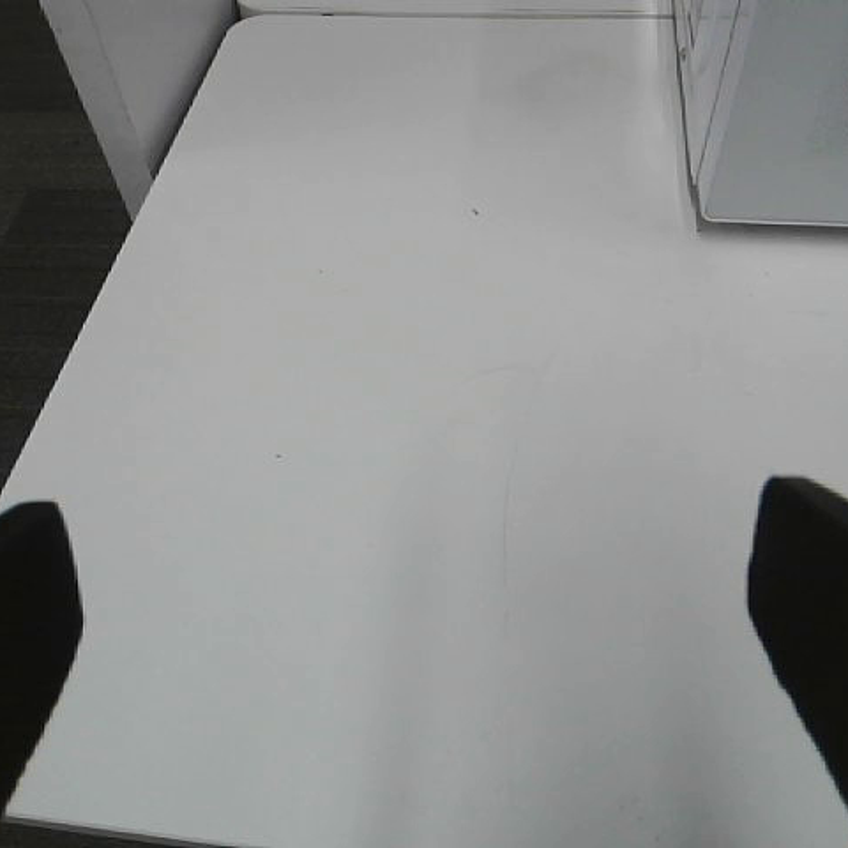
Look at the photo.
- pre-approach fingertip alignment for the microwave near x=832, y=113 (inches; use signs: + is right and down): [+8.4, -1.7]
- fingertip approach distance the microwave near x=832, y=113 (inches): 14.0
